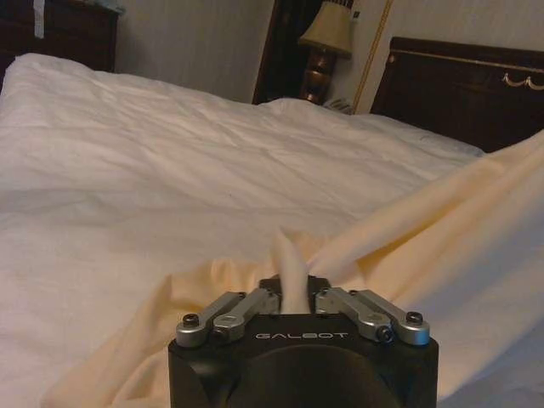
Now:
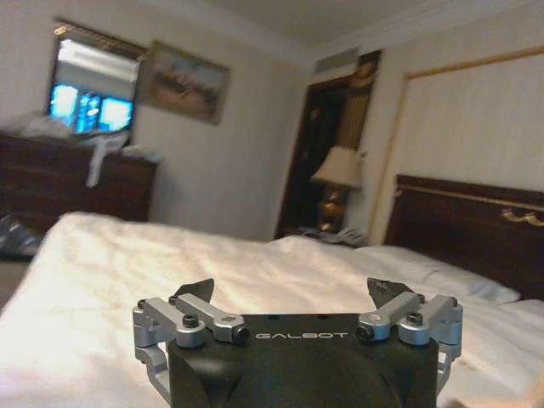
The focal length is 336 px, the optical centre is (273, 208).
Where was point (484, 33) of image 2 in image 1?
out of view
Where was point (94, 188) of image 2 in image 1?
[43, 41]
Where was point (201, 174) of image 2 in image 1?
[169, 35]
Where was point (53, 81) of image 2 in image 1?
out of view
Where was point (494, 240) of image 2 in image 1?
[485, 107]
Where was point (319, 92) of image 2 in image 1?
out of view
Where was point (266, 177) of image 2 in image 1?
[242, 42]
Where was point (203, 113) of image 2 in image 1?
out of view
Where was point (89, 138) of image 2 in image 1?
out of view
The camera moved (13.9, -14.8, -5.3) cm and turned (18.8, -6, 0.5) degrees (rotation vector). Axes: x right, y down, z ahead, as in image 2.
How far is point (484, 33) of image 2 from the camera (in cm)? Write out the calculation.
In image 1: out of view, so can't triangulate
Depth by eye ≈ 215.1 cm
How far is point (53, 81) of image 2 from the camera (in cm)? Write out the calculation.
In image 1: out of view, so can't triangulate
Depth by eye ≈ 286.7 cm
